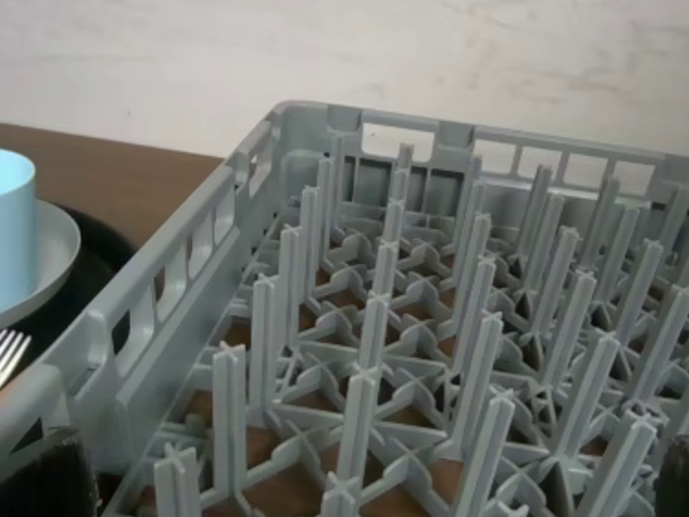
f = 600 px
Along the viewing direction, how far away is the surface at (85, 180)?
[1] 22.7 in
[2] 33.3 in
[1]
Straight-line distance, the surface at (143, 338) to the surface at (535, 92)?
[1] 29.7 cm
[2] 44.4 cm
[2]
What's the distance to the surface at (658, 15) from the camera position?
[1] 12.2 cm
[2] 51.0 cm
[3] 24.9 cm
[2]
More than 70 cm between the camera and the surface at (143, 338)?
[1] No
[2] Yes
[1]
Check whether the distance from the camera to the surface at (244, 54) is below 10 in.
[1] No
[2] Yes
[1]
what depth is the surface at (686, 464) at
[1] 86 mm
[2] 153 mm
[1]
